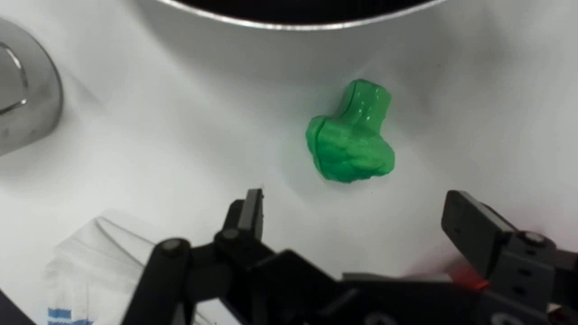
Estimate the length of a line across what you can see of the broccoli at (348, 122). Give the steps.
True span: about 5.6 cm
Endpoints: (346, 87), (352, 181)
Span in pixels = sqrt((352 - 346)^2 + (181 - 87)^2) = 94 px
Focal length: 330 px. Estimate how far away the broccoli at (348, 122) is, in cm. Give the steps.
Depth = focal length * true span / span in pixels = 330 * 5.6 / 94 = 19.7 cm
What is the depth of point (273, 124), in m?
0.229
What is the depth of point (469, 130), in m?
0.223
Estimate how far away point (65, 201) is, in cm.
26.0
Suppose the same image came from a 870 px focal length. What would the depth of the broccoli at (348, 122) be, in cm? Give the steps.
Depth = focal length * true span / span in pixels = 870 * 5.6 / 94 = 51.8 cm
